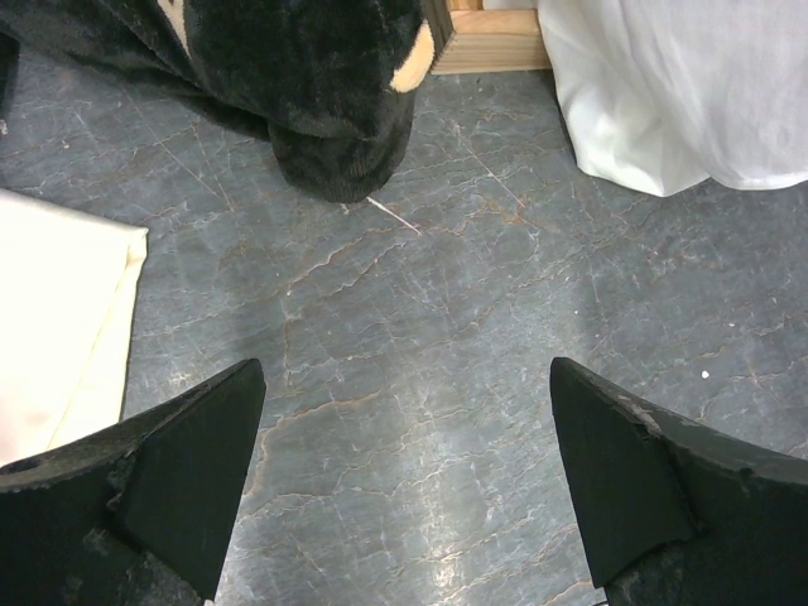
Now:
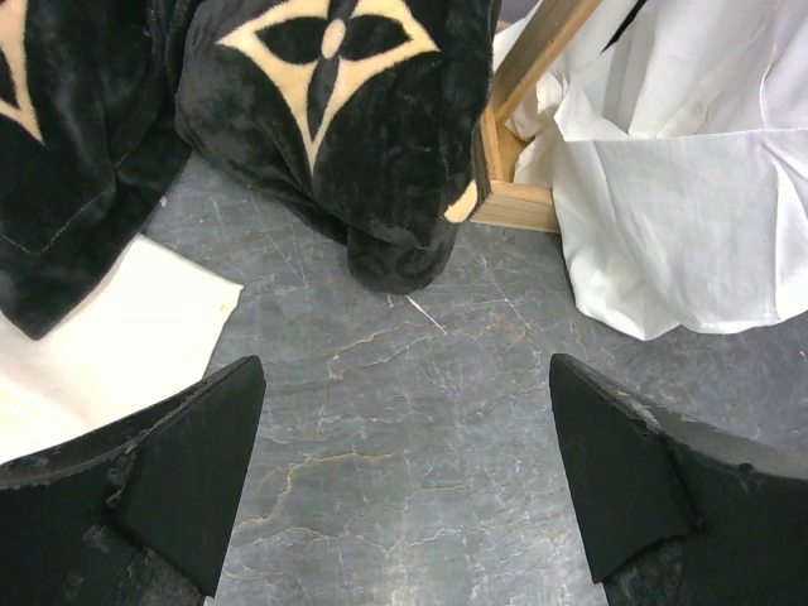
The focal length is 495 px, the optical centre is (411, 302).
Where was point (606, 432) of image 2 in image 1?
on the gripper
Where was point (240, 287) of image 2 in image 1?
[144, 230]
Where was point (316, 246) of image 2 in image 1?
[233, 151]
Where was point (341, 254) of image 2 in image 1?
[268, 155]
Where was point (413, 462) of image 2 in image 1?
[403, 396]
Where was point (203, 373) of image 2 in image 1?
[129, 348]
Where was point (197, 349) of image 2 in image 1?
[111, 322]
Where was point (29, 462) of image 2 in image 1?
on the gripper
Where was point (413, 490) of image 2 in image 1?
[408, 426]
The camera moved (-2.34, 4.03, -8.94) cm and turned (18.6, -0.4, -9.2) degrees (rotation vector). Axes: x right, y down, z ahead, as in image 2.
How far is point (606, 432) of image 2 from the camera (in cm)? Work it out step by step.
Match in image 1: it moves with the camera, so can't triangulate
Depth by eye ≈ 10.6 cm
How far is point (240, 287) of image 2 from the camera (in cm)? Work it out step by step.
Match in image 1: (144, 230)
Lens distortion: small
Without the rotation = (144, 230) rotated by (-18.6, 0.4, 9.2) degrees = (152, 350)
Disparity in x = 152 - 240 = -88 px
Pixels from centre = 152 - 411 = -259 px
Depth = (focal length × move right - pixels from centre × move ahead) / disparity = (495 × (-2.34) - (-259) × (-8.94)) / (-88) = (-1158.3 - 2315.46) / (-88) = -3473.76 / (-88) = 39.5 cm
